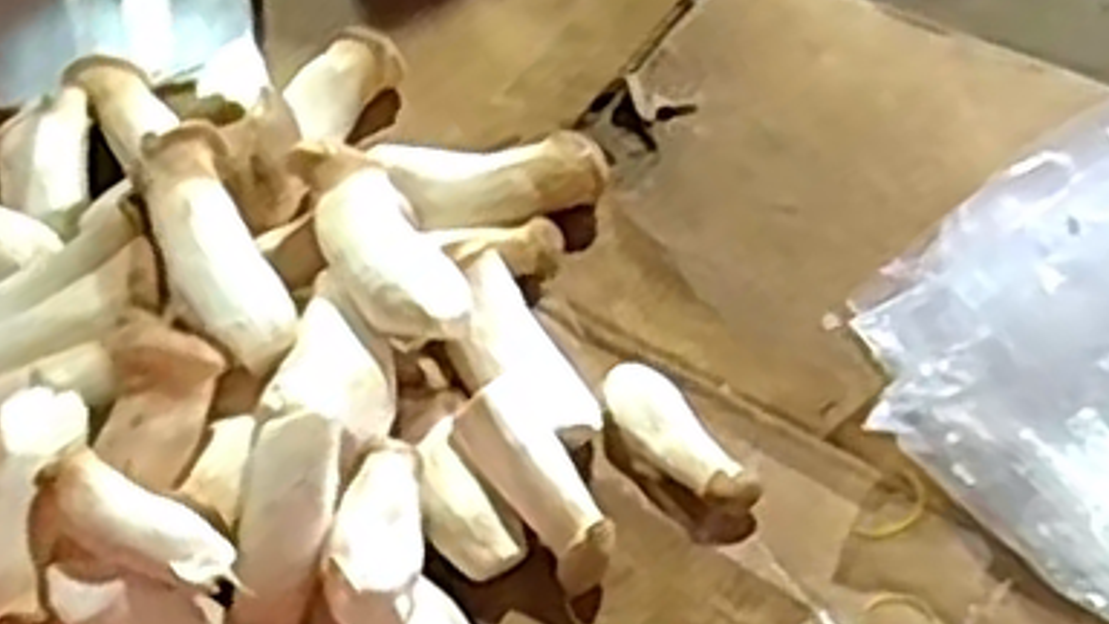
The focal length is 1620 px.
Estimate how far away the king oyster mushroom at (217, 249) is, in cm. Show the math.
Endpoints: (157, 134), (266, 372)
Actual span ≈ 10.9 cm
Span in the image = √((266 − 157)² + (372 − 134)²) = 262 px
Depth = focal length × actual span ÷ span in the image = 1620 × 10.9 ÷ 262 = 67.4 cm
